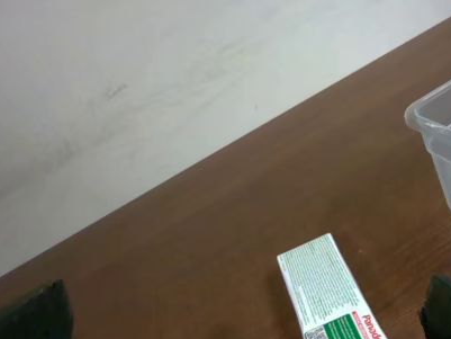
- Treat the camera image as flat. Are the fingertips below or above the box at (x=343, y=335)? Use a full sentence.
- The fingertips appear above the box at (x=343, y=335) in the camera image.
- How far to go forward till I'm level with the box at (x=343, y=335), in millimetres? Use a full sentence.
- Along where the gripper points, the separation between its tips and the box at (x=343, y=335) is 92 mm.
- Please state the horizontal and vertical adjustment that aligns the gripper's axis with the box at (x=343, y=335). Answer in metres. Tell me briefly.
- Move 0.060 m right and 0.127 m down.
